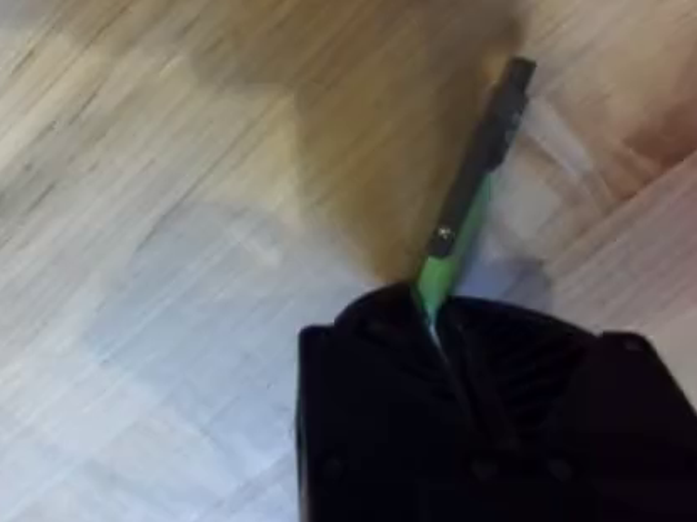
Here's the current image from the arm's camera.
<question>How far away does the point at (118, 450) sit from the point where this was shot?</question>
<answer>That's 8.3 inches.</answer>
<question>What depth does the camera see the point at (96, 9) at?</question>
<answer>It's about 6.8 inches away.</answer>
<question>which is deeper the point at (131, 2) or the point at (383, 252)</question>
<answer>The point at (383, 252) sits farther back.</answer>
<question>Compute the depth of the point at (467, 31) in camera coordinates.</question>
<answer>Around 7.5 inches.</answer>
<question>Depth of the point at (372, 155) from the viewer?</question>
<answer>7.7 inches.</answer>
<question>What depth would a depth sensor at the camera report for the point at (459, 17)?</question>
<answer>About 7.4 inches.</answer>
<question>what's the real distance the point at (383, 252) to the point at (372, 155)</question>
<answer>Somewhere around 1.3 inches.</answer>
